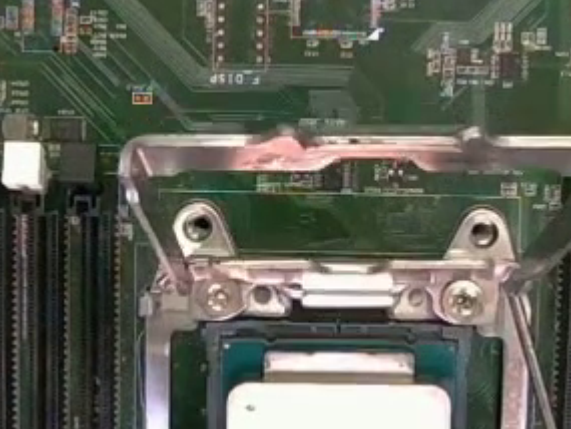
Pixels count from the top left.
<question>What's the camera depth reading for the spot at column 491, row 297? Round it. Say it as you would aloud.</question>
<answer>six inches</answer>
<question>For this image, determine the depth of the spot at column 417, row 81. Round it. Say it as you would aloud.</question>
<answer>six inches</answer>
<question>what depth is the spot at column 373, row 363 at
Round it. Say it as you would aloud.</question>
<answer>six inches</answer>
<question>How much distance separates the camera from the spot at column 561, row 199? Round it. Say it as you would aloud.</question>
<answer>six inches</answer>
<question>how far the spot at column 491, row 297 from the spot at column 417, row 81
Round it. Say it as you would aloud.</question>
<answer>two inches</answer>
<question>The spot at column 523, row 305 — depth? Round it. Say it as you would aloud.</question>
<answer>six inches</answer>
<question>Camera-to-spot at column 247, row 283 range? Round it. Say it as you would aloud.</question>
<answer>six inches</answer>
